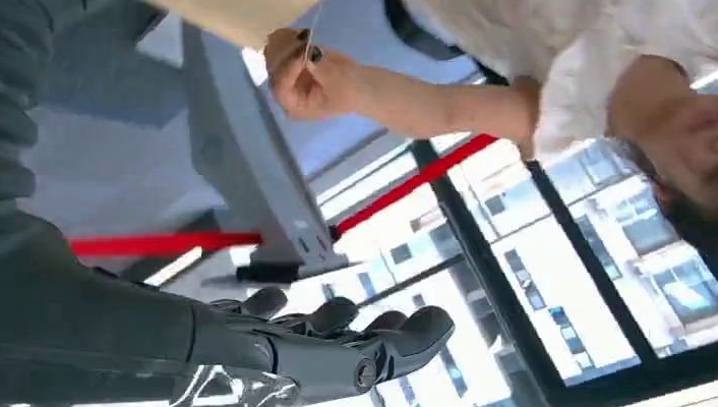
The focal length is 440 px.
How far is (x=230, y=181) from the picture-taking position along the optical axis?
53.25 inches

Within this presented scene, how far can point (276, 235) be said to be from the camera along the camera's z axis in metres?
1.27

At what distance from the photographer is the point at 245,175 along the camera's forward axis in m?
1.32

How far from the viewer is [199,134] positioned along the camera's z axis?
141.4cm

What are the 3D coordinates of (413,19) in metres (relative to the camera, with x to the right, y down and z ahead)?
(0.111, -0.380, 0.921)

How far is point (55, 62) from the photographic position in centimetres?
139.9

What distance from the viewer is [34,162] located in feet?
5.93

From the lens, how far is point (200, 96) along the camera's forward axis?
141.2 centimetres

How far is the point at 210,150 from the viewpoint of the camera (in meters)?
1.39

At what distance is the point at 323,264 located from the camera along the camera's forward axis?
1.31 meters
